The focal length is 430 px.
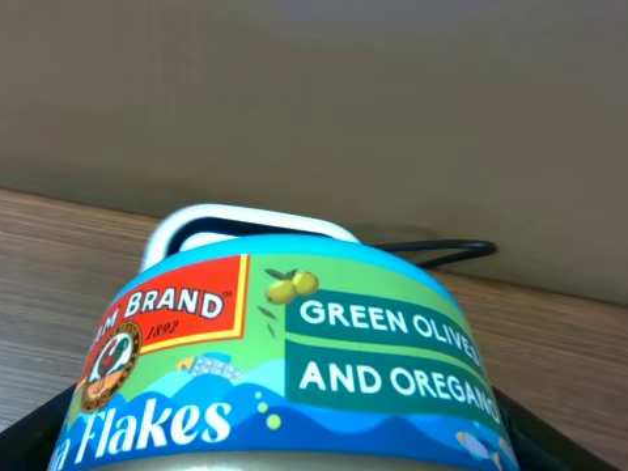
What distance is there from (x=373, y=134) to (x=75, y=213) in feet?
0.651

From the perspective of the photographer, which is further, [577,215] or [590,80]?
[577,215]

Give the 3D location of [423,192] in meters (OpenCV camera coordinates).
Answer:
(0.064, -0.025, 0.255)

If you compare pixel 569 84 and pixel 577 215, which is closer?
pixel 569 84

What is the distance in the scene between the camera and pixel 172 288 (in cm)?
6.9

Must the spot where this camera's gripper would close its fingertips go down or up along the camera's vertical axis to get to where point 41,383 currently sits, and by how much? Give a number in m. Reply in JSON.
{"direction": "down", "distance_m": 0.040}

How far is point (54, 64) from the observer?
216 millimetres

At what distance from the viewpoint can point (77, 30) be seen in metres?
0.201

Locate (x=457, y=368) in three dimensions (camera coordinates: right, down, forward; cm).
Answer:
(2.2, 2.1, 6.7)

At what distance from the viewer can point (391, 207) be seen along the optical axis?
26.7 cm

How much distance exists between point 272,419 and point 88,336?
209 millimetres

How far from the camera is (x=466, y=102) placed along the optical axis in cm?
21.0

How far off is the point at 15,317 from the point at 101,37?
0.155 metres

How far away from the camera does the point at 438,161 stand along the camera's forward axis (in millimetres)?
238

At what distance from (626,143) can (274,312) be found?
230 millimetres

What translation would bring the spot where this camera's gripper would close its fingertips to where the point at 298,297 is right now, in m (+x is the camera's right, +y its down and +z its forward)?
(0.004, -0.025, -0.031)

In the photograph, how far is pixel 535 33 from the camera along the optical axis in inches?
7.23

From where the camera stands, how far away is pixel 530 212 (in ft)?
0.844

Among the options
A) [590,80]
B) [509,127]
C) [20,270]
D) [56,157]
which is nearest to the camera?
[590,80]

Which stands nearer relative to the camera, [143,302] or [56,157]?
[143,302]

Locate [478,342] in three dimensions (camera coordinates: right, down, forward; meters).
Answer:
(0.098, 0.064, 0.262)

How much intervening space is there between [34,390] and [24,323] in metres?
0.040

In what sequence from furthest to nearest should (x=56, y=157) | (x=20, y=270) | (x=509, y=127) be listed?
(x=56, y=157) → (x=20, y=270) → (x=509, y=127)

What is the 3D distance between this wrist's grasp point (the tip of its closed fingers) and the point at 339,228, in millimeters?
94

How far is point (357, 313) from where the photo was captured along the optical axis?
0.212 ft

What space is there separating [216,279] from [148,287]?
1.4 centimetres

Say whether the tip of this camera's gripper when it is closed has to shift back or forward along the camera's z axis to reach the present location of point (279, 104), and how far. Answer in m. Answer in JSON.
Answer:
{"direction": "forward", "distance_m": 0.126}
